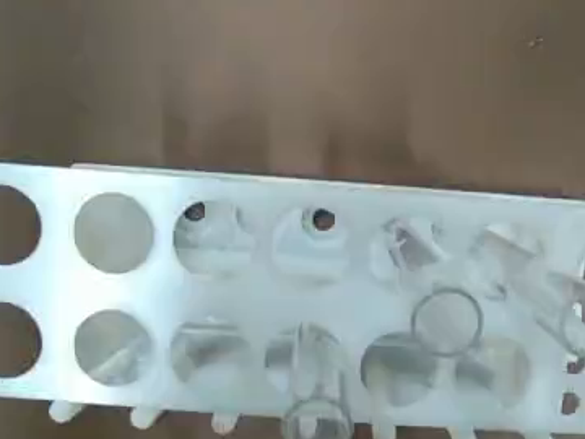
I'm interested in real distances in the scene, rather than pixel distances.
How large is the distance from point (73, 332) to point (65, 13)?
15.2cm

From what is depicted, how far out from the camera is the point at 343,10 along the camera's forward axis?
26.9cm

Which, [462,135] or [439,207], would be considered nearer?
[439,207]

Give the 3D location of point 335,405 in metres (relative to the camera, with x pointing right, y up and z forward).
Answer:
(0.009, -0.041, 0.135)

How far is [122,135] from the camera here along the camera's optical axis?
28.2 cm

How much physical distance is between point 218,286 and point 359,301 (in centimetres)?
4.1

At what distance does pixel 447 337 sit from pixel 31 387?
12.9 cm

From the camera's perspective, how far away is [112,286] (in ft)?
0.610

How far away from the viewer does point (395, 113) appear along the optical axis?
271mm

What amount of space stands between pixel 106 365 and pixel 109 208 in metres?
0.047

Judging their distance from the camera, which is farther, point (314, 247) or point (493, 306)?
point (314, 247)

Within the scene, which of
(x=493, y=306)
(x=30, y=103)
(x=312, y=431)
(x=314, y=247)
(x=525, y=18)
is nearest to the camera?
(x=312, y=431)

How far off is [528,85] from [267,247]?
15.1 cm

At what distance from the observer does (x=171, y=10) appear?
276 mm

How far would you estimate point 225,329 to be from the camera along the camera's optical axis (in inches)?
7.31

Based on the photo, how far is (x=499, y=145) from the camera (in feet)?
0.879

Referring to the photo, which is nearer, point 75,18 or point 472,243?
point 472,243

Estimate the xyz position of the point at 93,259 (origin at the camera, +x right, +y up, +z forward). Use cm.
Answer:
(-5.7, -1.2, 18.8)

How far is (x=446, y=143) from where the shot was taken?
27.0 cm

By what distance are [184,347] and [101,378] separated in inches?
1.04

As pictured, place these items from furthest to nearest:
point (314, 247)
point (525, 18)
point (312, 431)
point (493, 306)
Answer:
point (525, 18) → point (314, 247) → point (493, 306) → point (312, 431)

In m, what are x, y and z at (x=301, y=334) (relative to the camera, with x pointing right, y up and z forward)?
(0.003, -0.033, 0.182)

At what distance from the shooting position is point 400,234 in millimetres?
180
